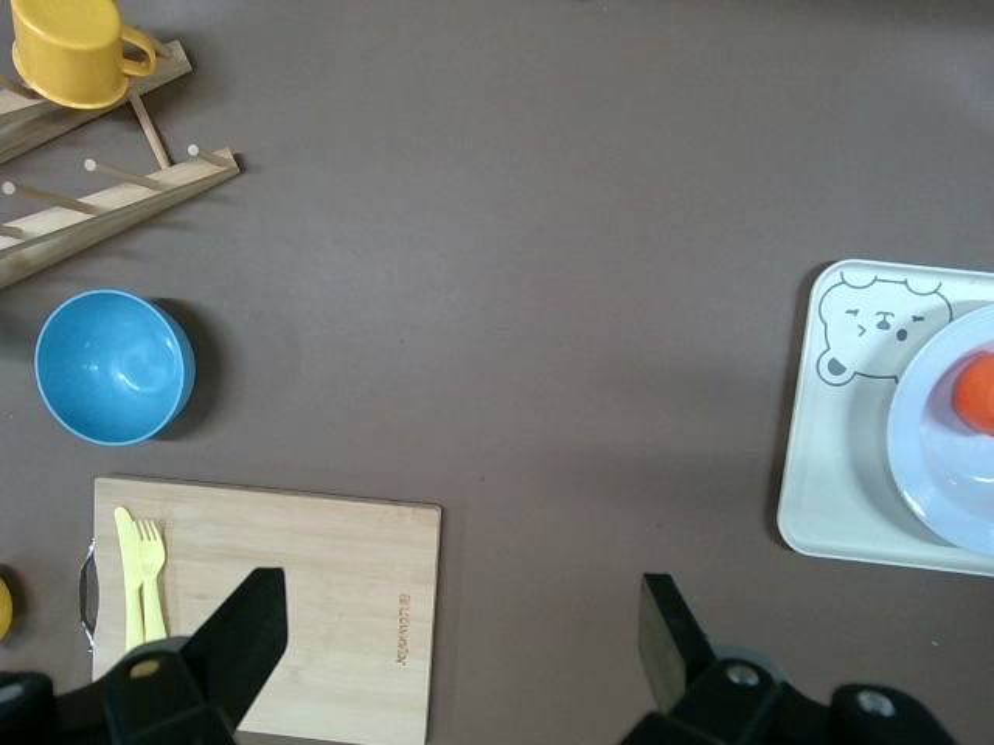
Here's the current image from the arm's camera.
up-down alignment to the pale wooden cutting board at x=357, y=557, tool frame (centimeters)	down: 14
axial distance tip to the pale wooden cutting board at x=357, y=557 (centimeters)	38
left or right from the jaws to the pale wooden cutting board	left
